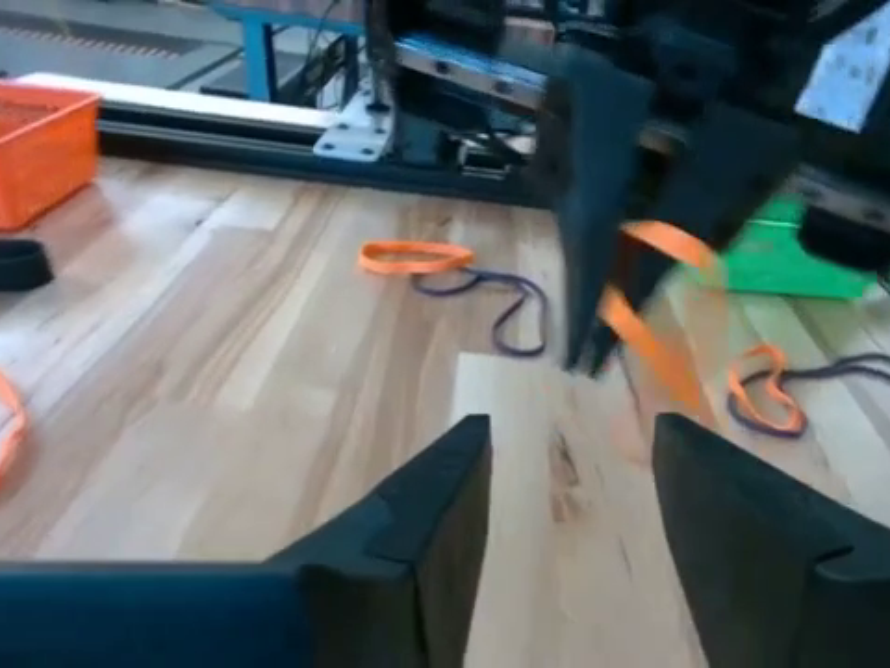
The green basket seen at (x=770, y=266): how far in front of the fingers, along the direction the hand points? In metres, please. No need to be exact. 0.30 metres
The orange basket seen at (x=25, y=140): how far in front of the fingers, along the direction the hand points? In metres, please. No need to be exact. 0.26 metres
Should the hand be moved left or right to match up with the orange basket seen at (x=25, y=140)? left
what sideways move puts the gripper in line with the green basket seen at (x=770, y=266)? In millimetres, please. 153 millimetres to the right
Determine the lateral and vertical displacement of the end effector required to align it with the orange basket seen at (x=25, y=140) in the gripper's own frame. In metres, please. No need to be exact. 0.30 metres to the left; 0.05 metres up
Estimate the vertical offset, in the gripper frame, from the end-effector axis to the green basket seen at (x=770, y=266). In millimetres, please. 35 millimetres down
